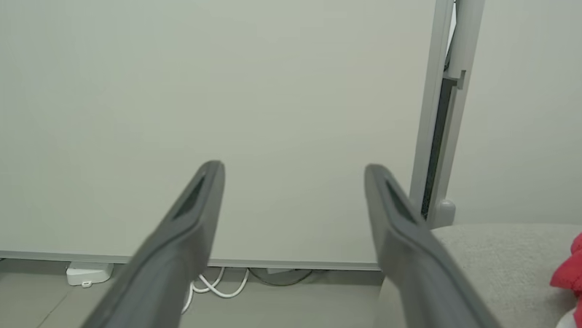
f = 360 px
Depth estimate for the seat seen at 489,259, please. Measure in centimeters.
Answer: Close to 37.3cm.
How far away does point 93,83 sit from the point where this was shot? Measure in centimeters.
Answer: Estimated at 65.3cm.
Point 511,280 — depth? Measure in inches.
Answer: Close to 13.3in.
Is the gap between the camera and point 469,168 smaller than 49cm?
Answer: no
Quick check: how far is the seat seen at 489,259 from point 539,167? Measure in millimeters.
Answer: Straight line: 418mm.
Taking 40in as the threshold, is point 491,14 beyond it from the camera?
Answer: no
